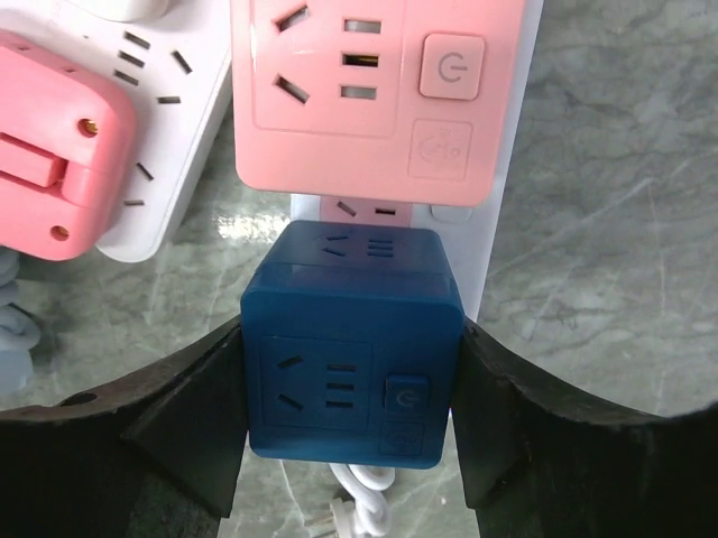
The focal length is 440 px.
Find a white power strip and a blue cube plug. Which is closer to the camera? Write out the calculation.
White power strip: pixel (481, 230), depth ≈ 15.4 cm
Blue cube plug: pixel (351, 342), depth ≈ 11.4 cm
Compare the depths: 11.4 < 15.4
Answer: blue cube plug
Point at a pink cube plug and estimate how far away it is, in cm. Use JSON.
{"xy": [376, 95], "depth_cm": 9.3}
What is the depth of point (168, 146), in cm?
15.7
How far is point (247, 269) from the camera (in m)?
0.209
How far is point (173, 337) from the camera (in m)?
0.227
